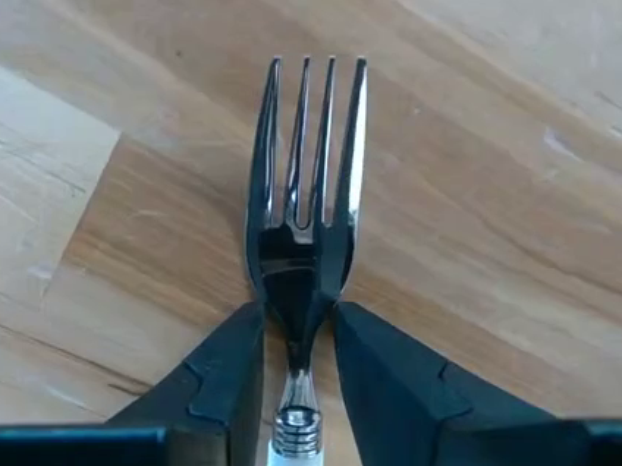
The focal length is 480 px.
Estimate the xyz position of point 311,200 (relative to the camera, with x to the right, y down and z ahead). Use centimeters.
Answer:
(0.0, -0.7, 10.5)

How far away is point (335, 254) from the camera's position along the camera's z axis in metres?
0.10

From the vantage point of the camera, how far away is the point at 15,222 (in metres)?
0.10

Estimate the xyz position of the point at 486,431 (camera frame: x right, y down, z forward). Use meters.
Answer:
(0.018, 0.020, 0.051)

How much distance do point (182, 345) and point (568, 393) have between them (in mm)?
101

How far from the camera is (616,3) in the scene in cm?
12.1

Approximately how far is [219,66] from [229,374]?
0.07m

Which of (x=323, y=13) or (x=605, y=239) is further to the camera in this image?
(x=605, y=239)

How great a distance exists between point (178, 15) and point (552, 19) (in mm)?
87

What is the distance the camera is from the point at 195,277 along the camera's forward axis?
0.358ft

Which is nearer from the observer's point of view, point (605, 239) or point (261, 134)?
point (261, 134)

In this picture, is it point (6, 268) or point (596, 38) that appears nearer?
point (6, 268)

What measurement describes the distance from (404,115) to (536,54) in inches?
1.40

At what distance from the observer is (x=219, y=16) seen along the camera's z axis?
0.10 meters

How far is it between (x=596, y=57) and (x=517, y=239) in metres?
0.05

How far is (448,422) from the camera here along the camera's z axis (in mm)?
59

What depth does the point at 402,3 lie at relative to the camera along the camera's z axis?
112 mm

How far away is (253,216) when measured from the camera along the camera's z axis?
0.10m

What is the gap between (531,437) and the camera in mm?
44

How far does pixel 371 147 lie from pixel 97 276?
70 mm

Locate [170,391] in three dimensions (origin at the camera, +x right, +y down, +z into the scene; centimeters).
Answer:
(-1.9, 2.2, 6.4)
